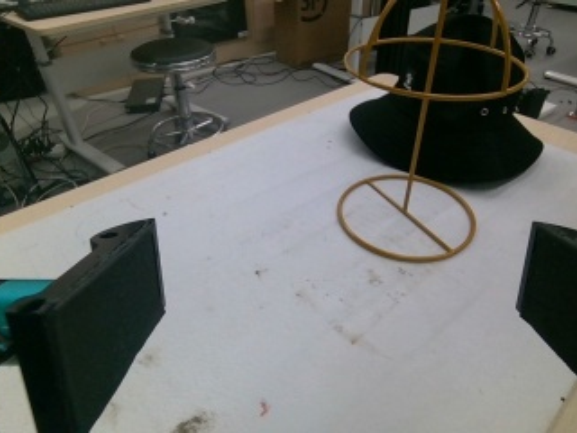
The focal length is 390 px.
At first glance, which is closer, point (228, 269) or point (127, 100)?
point (228, 269)

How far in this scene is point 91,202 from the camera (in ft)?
1.66

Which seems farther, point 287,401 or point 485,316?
point 485,316

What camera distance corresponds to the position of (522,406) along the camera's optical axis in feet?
0.94

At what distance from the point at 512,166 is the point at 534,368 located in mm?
281

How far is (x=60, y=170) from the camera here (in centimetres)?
178.9

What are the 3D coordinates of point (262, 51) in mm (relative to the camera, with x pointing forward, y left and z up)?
(3042, 201, 1282)

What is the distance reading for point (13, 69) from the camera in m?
2.46

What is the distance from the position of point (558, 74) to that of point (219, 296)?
2.98 m

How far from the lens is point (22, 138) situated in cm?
191.6

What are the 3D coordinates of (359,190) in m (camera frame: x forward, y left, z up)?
(0.505, -0.093, 0.034)

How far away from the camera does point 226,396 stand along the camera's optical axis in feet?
0.99

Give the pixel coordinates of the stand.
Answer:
(419,134)

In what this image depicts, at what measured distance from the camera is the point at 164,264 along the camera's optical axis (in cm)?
41.6

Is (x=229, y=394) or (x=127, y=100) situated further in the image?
(x=127, y=100)

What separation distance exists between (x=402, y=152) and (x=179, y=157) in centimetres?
32.4

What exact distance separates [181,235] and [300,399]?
233mm

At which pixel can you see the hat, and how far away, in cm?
[462, 118], 48.2 cm

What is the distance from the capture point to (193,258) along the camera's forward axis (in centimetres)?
42.0
